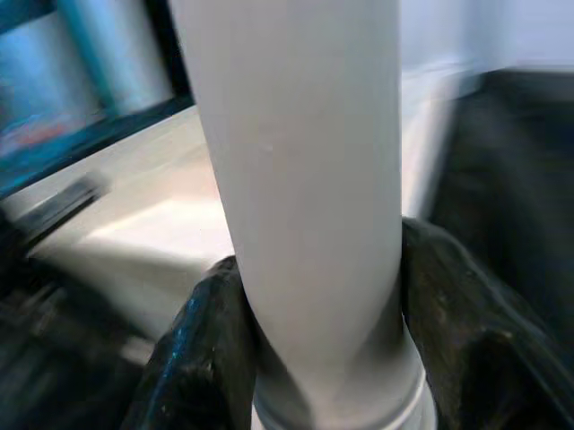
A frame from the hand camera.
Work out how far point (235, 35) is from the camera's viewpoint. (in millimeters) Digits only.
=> 56
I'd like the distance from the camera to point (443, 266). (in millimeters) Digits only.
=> 67
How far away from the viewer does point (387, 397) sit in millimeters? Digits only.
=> 76
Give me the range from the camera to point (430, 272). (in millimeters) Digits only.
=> 69
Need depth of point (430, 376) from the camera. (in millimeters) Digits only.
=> 66
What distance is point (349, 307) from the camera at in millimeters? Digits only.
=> 70
